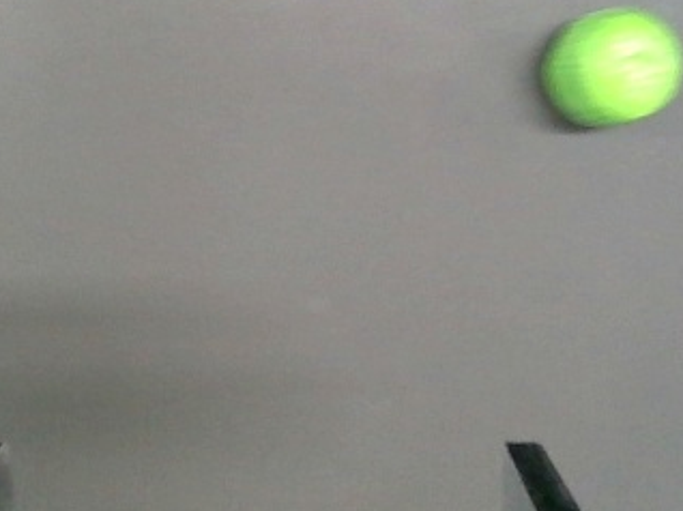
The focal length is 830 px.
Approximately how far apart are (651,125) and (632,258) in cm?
9.3

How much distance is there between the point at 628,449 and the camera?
625 mm

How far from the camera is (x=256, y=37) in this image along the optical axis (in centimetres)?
54.0

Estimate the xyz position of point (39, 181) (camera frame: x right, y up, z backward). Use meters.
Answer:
(-0.204, 0.050, -0.548)

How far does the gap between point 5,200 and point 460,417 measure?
351 mm

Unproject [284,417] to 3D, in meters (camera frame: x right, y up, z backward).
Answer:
(-0.041, -0.113, -0.598)

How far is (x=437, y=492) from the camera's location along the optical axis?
62.0cm

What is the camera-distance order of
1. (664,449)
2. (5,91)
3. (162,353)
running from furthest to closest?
(664,449)
(162,353)
(5,91)

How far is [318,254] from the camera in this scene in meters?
0.575

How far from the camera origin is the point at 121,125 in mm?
545

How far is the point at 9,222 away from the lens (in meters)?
0.552

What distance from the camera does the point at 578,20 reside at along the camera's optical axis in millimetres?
528

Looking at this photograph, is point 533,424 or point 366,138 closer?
point 366,138

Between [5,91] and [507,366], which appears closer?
[5,91]

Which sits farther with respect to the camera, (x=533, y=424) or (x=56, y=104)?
(x=533, y=424)

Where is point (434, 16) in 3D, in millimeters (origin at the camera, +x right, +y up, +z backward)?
(62, 160, -547)

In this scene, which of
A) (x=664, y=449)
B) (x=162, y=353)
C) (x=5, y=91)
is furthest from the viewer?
(x=664, y=449)

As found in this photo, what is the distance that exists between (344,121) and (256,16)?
9.1cm

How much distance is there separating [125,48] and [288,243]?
17.1cm

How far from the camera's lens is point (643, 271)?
598mm

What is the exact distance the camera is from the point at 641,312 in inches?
23.78

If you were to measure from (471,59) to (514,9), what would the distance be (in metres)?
0.043

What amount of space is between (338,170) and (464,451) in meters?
0.223
